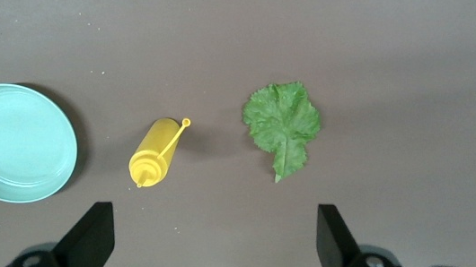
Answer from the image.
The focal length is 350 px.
Input: Were the wrist camera rolled upside down about its lens axis, would the yellow squeeze bottle at pixel 148,165 show up to the right or left of the crinkled green lettuce leaf at pixel 280,116?
Output: Right.
Input: If the aim is to nudge the crinkled green lettuce leaf at pixel 280,116 so it ends up further from the yellow squeeze bottle at pixel 148,165, should the gripper contact the crinkled green lettuce leaf at pixel 280,116 on its left or right side from the camera's perspective?
Output: Left.
